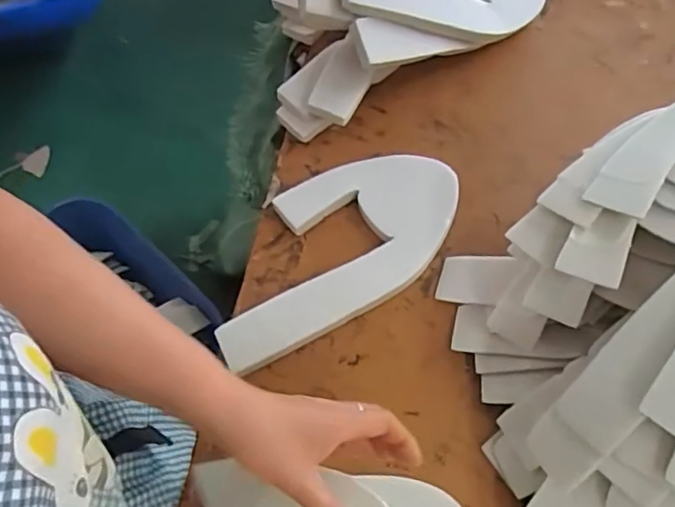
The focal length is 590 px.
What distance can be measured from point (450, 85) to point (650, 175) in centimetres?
36.9

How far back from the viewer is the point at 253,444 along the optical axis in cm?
39.6

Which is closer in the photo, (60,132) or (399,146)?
(399,146)

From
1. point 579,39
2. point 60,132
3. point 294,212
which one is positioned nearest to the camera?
point 294,212

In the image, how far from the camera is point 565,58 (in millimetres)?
804

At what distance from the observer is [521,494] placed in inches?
21.15

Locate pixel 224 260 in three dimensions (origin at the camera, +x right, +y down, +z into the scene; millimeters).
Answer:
(-245, 14, 1273)

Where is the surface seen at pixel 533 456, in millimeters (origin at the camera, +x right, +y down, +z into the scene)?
(174, 180, 523)

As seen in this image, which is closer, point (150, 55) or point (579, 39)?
point (579, 39)

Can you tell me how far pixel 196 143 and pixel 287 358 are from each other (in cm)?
109.3

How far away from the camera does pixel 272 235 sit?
701 mm

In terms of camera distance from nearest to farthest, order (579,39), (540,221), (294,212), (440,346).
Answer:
(540,221) → (440,346) → (294,212) → (579,39)

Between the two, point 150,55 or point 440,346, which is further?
point 150,55

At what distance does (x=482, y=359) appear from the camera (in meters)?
0.60

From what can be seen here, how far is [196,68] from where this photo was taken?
167.5 cm

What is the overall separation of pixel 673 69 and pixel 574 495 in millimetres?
584

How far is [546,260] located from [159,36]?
1.54 m

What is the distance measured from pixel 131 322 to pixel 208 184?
4.010 feet

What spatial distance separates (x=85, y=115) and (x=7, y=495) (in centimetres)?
153.0

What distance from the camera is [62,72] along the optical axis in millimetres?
1546

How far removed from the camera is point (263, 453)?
0.40 meters

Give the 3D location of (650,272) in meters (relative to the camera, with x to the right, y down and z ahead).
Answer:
(0.275, 0.017, 0.517)

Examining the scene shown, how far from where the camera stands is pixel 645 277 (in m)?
0.52
